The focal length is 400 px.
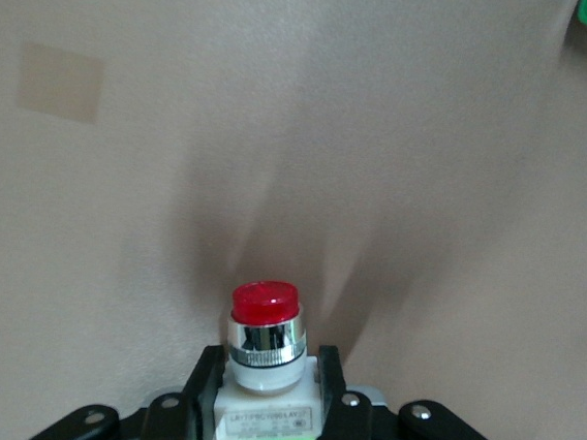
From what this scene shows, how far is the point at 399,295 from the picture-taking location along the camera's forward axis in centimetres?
16.2

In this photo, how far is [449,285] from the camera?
0.532 feet

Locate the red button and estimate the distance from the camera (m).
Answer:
(266, 321), 0.131 m

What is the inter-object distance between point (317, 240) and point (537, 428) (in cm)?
13.0

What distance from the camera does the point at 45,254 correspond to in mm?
156

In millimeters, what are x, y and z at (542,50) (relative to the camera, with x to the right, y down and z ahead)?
(93, -63, 147)

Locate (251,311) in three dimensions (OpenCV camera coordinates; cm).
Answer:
(-1.4, 3.0, 13.2)

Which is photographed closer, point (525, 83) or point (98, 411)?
point (98, 411)

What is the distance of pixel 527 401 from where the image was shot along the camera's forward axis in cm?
17.2

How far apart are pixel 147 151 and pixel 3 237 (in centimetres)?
6.6

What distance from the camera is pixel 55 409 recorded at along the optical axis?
16.8 centimetres

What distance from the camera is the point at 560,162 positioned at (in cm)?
15.4

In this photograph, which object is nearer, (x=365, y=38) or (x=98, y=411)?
(x=98, y=411)

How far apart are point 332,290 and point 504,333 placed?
7.6 cm

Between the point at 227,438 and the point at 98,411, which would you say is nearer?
the point at 98,411

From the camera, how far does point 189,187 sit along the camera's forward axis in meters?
0.153

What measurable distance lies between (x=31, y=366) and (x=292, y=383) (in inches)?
4.36

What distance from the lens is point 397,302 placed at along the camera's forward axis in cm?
16.3
